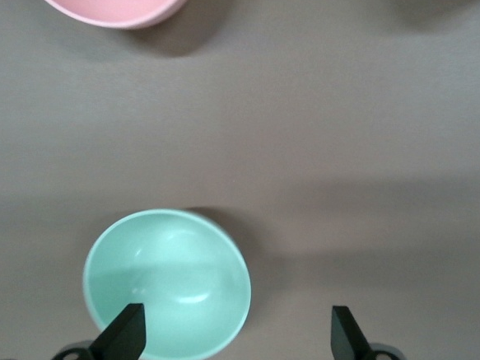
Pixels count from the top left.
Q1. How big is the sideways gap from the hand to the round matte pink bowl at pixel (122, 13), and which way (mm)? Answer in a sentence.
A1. It's 96 millimeters to the left.

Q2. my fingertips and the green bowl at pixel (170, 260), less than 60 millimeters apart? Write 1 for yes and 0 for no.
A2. 0

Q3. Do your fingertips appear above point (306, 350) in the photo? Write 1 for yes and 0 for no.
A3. 1.

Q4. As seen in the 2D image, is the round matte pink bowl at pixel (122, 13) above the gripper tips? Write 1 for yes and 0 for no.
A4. 1.

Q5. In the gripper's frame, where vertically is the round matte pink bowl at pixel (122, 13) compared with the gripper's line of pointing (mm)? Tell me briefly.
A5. Should be 190 millimeters up.

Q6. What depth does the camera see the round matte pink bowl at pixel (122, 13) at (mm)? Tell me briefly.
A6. Looks like 244 millimeters.

